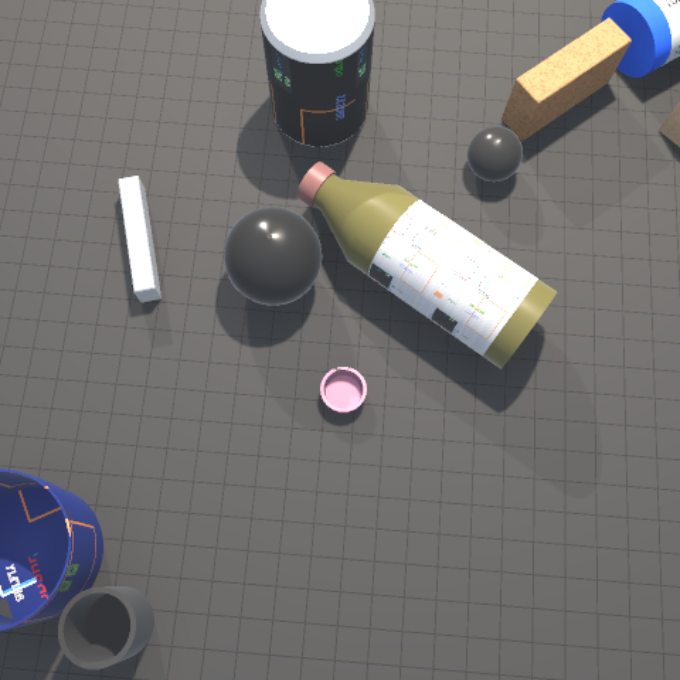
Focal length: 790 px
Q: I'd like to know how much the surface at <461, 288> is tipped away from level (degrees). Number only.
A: 26
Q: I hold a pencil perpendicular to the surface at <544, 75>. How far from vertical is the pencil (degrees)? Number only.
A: 0
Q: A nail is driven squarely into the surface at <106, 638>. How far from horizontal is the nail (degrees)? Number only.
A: 90
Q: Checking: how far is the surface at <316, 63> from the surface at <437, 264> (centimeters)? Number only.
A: 15
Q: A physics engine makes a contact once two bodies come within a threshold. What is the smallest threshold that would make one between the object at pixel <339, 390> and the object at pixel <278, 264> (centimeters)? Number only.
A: 5
